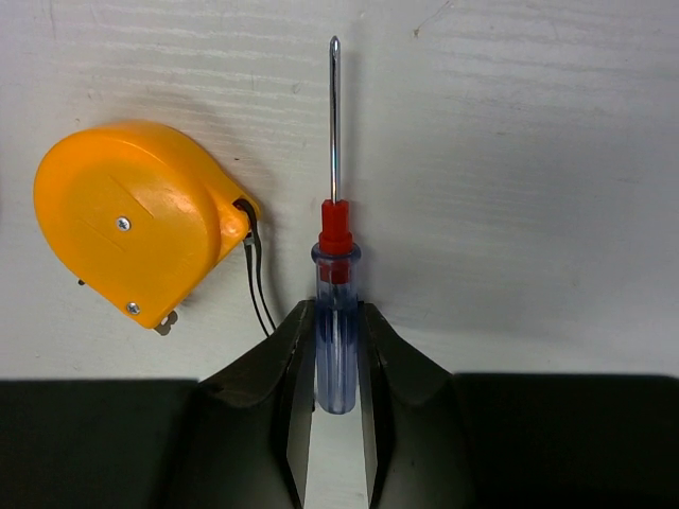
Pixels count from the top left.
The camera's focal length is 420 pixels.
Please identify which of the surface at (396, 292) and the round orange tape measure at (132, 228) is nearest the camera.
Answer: the round orange tape measure at (132, 228)
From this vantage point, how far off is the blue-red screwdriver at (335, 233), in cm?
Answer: 12.6 centimeters
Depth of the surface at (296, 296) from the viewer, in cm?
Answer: 14.8 centimeters
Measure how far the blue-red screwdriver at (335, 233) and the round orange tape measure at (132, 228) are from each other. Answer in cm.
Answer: 5.9 centimeters
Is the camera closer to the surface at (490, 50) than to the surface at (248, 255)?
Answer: yes
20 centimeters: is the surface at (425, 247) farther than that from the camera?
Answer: no
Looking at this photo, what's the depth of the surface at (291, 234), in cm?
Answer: 13.7 centimeters
